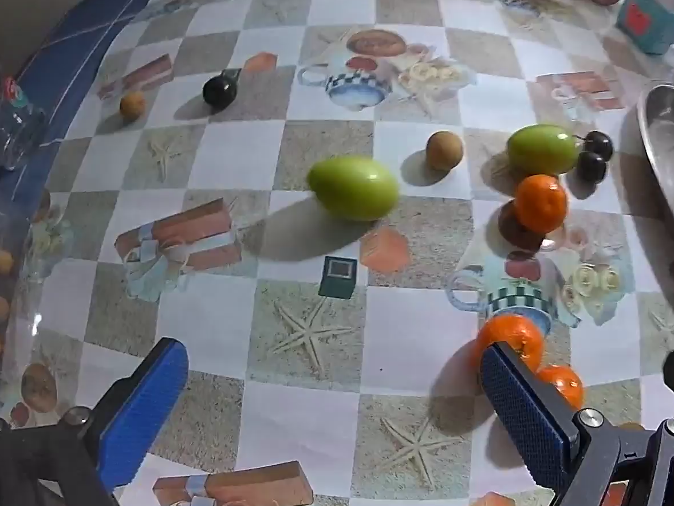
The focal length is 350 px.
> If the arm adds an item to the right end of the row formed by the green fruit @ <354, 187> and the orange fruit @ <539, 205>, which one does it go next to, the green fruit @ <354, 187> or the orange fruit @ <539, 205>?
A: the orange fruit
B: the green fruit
A
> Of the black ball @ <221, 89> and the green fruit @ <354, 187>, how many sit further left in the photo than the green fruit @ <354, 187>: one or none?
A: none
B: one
B
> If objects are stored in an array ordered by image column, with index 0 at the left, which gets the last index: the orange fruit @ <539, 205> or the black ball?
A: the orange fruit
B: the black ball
A
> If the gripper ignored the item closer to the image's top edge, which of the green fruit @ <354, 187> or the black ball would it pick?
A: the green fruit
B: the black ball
A
